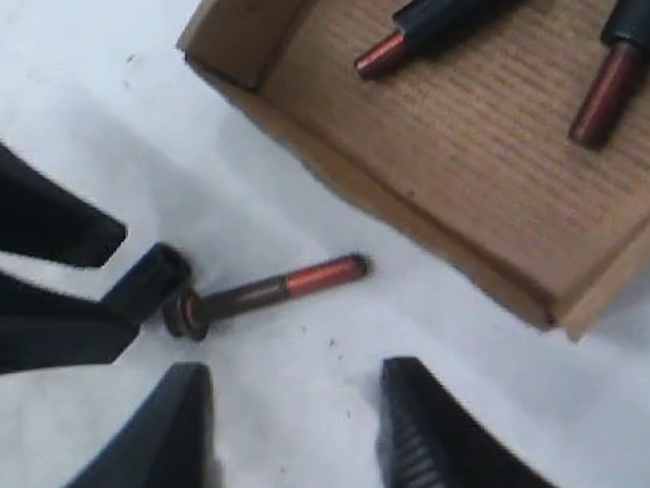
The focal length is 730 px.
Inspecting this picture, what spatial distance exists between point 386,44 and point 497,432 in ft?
0.428

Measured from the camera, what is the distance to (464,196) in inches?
9.50

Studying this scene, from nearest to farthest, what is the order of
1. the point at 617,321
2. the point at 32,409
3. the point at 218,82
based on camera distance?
the point at 617,321
the point at 218,82
the point at 32,409

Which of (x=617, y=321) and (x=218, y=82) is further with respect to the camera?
(x=218, y=82)

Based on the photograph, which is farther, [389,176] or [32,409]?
[32,409]

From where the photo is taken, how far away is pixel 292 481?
0.836ft

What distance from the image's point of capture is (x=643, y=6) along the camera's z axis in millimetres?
212

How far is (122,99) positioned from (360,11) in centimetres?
10.7

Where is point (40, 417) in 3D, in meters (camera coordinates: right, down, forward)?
(-0.116, 0.070, 0.299)

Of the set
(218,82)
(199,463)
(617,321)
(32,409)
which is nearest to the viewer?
(199,463)

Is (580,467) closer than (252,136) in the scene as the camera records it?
Yes

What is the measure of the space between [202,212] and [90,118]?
0.235 ft

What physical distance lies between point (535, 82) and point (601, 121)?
0.089ft

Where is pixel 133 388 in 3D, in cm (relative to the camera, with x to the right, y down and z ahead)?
(-7.4, 5.6, 28.3)

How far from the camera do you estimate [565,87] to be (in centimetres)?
23.3

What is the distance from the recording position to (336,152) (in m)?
0.257

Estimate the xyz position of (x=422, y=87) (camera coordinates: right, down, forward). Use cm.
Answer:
(3.4, -5.4, 25.1)

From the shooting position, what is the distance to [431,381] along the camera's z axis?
108 mm

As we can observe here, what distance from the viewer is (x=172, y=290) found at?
0.272 metres

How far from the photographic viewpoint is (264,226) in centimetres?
26.9

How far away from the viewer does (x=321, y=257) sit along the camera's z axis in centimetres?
25.9

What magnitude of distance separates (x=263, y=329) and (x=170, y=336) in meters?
0.040
